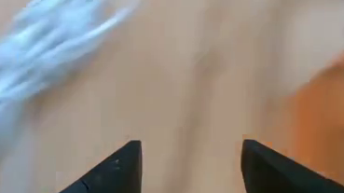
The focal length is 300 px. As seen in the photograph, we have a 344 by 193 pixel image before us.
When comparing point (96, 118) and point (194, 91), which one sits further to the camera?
point (194, 91)

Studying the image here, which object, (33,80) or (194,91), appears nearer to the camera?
(33,80)

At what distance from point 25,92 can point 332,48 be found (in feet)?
0.793

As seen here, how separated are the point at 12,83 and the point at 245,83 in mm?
145

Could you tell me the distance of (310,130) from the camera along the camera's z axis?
7.66 inches

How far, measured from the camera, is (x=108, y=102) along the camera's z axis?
0.169 metres

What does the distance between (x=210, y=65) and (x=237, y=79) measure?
22 mm

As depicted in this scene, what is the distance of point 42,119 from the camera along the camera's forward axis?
15.2cm

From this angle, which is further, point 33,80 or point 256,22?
point 256,22

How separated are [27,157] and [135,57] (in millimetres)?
83

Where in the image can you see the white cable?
(20, 54)

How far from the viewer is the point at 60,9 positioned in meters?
0.173

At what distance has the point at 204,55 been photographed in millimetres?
206

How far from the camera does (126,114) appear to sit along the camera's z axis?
17.0 centimetres

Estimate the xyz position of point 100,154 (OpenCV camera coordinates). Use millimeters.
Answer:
(-37, 30, 157)

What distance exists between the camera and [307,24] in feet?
0.856

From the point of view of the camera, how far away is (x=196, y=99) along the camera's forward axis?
0.628ft

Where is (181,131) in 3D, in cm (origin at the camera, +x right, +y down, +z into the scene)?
(0.5, 2.1, 18.0)
